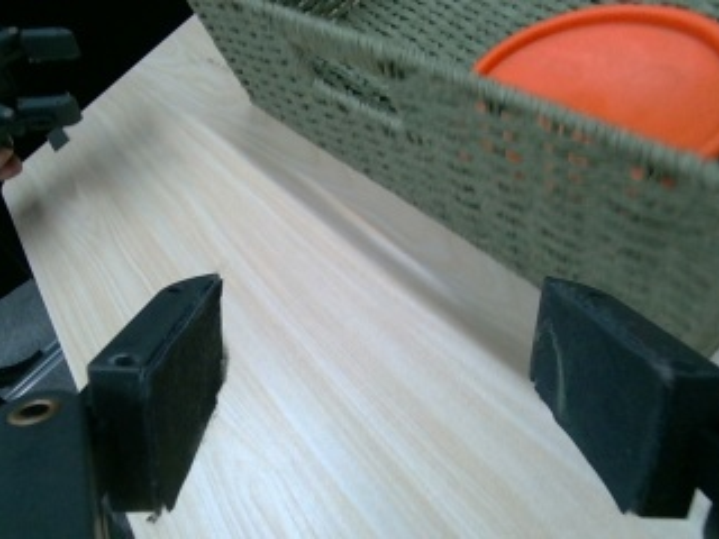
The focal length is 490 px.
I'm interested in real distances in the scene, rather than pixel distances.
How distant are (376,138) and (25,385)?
60.34 inches

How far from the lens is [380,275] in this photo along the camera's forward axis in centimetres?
29.3

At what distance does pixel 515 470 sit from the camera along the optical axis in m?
0.218

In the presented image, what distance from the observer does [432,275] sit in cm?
28.1

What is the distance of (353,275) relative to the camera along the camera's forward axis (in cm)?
30.0

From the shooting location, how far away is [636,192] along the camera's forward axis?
152 millimetres

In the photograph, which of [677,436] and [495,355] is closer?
[677,436]

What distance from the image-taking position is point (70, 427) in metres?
0.059

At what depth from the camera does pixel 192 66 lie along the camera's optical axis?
515mm

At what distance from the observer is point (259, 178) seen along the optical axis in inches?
14.90

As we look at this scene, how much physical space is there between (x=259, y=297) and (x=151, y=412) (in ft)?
0.836

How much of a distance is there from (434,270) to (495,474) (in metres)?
0.112

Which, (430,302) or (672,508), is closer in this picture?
(672,508)

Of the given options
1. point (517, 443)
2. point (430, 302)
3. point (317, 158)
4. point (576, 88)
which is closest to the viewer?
point (517, 443)

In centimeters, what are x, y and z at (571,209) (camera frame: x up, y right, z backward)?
(2.2, 7.7, -18.3)

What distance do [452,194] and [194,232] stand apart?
21.5 cm

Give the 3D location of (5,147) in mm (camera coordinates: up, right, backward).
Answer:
(108, -312, -409)
